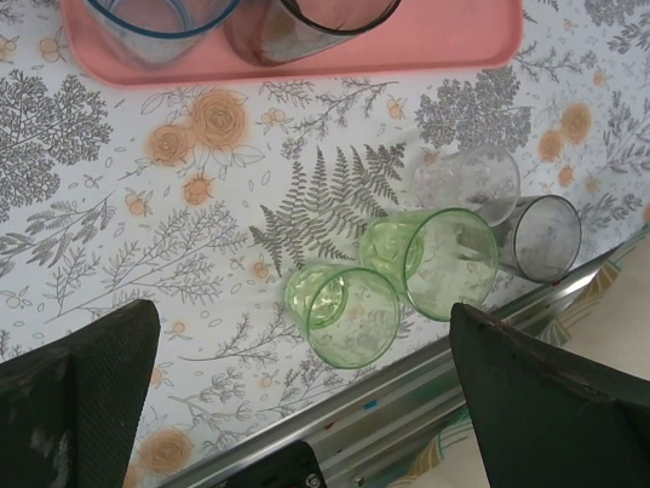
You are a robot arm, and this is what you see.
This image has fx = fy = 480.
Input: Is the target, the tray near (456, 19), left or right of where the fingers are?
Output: Right.
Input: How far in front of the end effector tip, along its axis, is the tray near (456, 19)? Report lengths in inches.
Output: 13.5 in.
